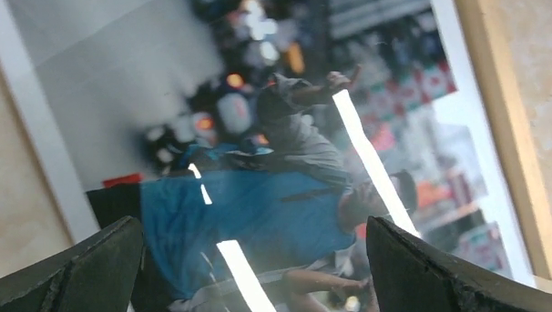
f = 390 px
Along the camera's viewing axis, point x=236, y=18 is 25.6 cm out.
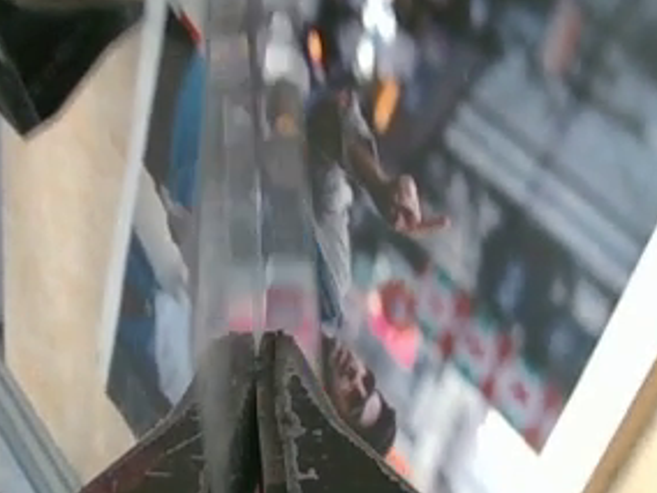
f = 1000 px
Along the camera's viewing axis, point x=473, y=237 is 31.8 cm out.
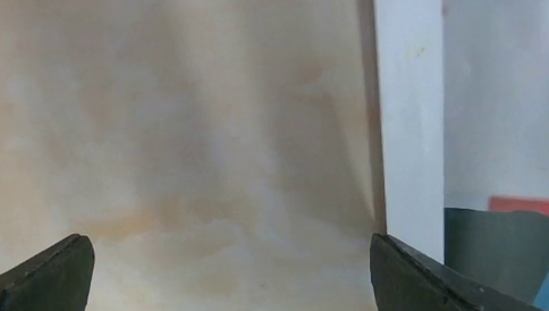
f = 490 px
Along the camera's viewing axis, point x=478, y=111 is 13.6 cm out.
